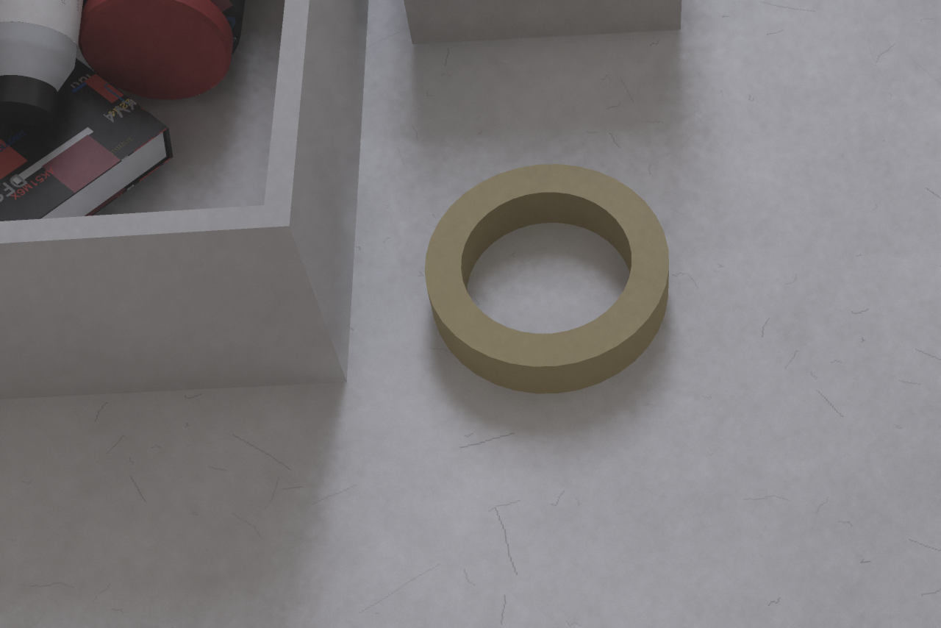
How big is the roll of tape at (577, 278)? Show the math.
True size ≈ 10.7 cm
Edge pixels: (426, 278), (668, 278)
Size in pixels = 668 − 426 = 242 px
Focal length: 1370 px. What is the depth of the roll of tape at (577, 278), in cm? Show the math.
Distance from the camera = focal length × true size / size in pixels = 1370 × 10.7 / 242 = 60.6 cm
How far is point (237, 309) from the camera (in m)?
0.56
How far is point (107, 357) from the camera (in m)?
0.60
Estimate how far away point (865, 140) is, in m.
0.66
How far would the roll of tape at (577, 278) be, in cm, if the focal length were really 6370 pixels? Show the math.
Distance from the camera = focal length × true size / size in pixels = 6370 × 10.7 / 242 = 281.6 cm
